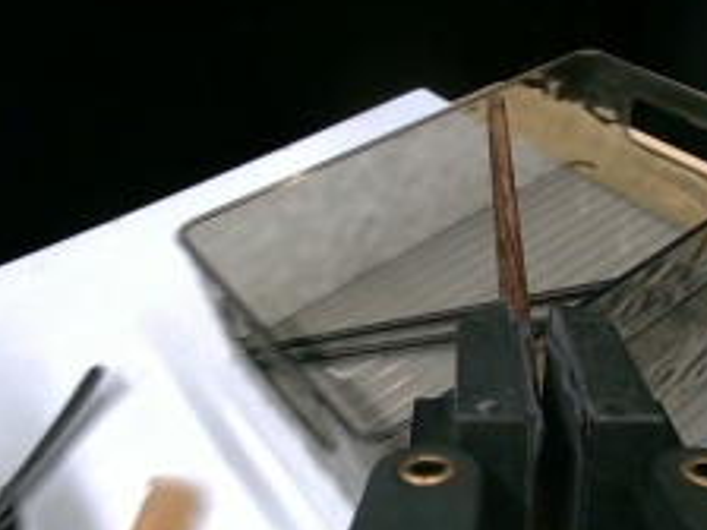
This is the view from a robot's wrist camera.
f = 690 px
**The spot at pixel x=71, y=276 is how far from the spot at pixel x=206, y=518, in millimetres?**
About 201 millimetres, straight-line.

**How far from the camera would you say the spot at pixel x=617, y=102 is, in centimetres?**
About 39.4 centimetres from the camera.

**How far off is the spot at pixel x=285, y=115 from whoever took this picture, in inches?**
39.5 inches.

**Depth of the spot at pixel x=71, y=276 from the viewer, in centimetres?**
The camera is 43.0 centimetres from the spot at pixel x=71, y=276.

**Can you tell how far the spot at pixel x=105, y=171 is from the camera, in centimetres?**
Its depth is about 88.4 centimetres.

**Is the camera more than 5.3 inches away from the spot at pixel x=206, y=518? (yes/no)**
Yes

